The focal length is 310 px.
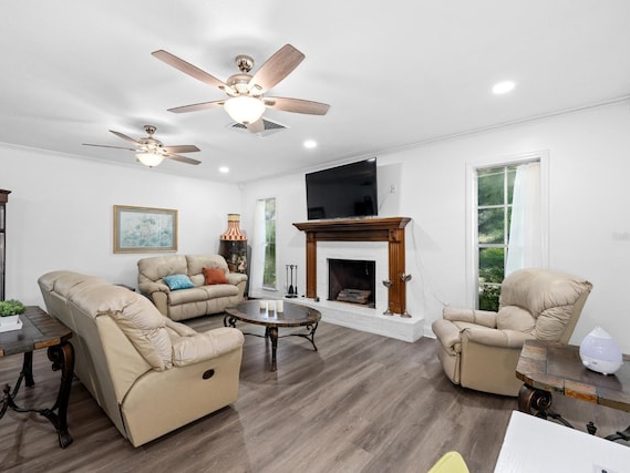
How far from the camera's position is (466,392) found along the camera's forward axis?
9.04 ft

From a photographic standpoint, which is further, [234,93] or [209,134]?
[209,134]

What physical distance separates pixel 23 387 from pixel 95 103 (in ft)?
8.79

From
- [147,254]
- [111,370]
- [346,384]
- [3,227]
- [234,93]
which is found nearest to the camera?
[111,370]

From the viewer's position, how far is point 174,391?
1.97 m

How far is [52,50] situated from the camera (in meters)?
2.06

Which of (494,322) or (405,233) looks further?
(405,233)

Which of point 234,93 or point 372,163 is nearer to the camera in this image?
point 234,93

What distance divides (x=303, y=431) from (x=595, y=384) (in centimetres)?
171

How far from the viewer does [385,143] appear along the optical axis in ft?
14.3

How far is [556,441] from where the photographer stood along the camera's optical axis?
39.5 inches

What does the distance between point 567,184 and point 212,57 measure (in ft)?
11.9

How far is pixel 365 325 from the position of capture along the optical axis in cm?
448

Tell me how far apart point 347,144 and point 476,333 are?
2.89 meters

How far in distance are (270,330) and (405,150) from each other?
10.2 ft

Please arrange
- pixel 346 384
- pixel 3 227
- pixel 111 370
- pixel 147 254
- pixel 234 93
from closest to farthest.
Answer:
pixel 111 370, pixel 234 93, pixel 346 384, pixel 3 227, pixel 147 254

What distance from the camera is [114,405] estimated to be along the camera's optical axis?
6.31 feet

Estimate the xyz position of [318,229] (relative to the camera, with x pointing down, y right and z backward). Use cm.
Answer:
(-11, 4, -531)

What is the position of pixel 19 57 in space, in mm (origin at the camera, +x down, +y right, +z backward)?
(-1305, -2153, -2129)

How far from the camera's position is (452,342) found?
9.06 feet

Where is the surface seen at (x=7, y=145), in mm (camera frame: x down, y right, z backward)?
(-1252, -4249, -4027)

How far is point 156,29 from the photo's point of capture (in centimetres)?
189

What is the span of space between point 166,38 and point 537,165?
12.7ft
